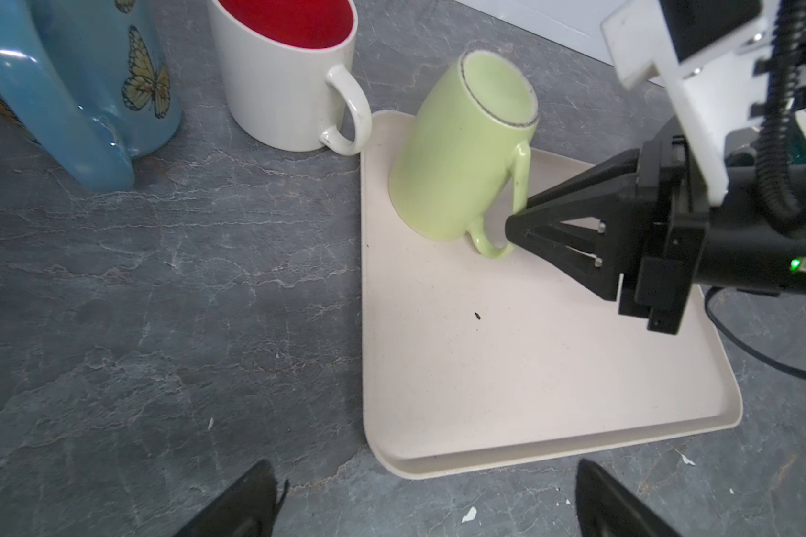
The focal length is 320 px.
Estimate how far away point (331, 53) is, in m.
0.187
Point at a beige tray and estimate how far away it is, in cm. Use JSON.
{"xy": [547, 379], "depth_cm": 26.0}
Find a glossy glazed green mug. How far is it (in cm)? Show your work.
Position in the image: (464, 150)
Endpoints: (411, 129), (529, 167)
Size in pixels = sqrt((529 - 411)**2 + (167 - 129)**2) = 124 px
Actual size ~ 8.2 cm
Distance = focal length * actual size / size in pixels = 320 * 8.2 / 124 = 21.2 cm
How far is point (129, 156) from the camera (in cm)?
19.4
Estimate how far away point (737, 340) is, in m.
0.380
